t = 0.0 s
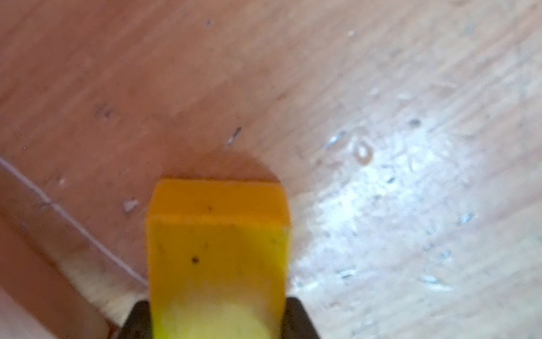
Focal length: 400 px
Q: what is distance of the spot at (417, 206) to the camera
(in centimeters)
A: 9.8 centimeters.
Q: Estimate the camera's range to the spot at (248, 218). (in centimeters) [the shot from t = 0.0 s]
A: 8.1 centimeters.
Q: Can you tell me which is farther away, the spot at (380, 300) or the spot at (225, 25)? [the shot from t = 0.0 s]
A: The spot at (380, 300).
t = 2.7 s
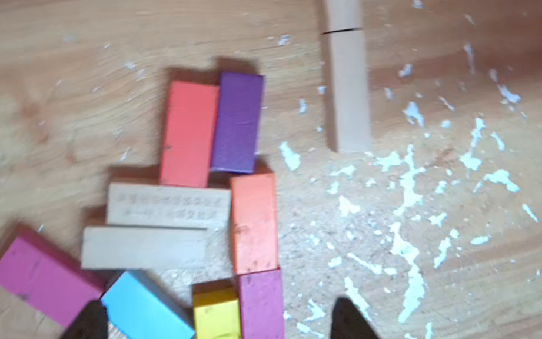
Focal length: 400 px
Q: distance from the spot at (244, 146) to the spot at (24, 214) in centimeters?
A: 14.3 centimeters.
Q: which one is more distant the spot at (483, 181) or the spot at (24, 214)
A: The spot at (483, 181).
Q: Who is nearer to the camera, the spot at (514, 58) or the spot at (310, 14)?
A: The spot at (310, 14).
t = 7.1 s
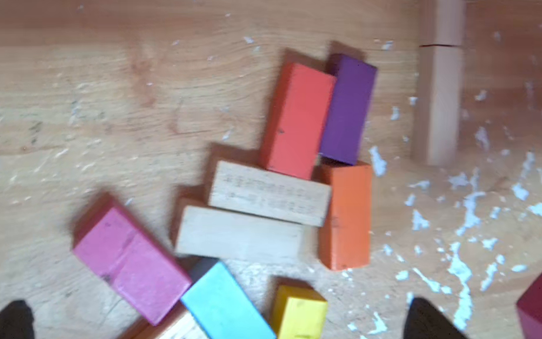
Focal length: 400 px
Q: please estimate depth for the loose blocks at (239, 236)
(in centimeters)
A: 23.4 centimeters.
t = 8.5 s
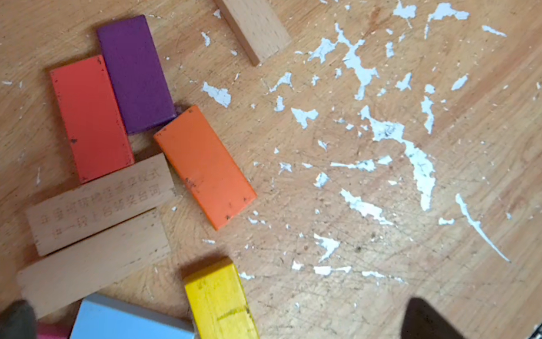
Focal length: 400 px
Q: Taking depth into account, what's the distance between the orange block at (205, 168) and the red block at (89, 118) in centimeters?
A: 6.9 centimeters.
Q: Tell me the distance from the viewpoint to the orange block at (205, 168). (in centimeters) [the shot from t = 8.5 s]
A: 22.0 centimeters.
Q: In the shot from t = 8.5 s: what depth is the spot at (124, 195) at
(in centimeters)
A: 20.9 centimeters.
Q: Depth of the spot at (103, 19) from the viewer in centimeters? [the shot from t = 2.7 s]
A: 22.3 centimeters.
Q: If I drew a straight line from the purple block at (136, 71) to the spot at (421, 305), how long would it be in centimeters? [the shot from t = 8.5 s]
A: 17.4 centimeters.
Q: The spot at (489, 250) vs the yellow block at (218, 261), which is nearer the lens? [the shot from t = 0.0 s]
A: The yellow block at (218, 261).
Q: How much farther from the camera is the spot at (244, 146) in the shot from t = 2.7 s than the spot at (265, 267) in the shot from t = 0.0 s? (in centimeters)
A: 16.8 centimeters.
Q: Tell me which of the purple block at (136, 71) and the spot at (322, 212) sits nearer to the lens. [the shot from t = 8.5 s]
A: The purple block at (136, 71).
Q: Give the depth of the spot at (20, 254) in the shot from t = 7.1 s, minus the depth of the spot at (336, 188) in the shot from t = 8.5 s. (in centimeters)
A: -6.1 centimeters.
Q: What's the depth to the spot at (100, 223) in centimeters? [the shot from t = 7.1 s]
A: 19.7 centimeters.
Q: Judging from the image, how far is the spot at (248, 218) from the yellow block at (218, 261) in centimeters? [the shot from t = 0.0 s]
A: 1.1 centimeters.
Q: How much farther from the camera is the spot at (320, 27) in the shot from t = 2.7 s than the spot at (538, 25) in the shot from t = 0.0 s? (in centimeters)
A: 18.4 centimeters.
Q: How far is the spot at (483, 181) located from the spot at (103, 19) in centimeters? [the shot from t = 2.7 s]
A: 29.8 centimeters.
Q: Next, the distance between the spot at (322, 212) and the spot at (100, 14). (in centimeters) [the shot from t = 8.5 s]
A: 17.6 centimeters.
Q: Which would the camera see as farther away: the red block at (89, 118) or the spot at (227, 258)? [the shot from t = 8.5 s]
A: The spot at (227, 258).
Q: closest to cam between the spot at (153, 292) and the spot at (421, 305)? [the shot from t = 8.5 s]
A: The spot at (421, 305).
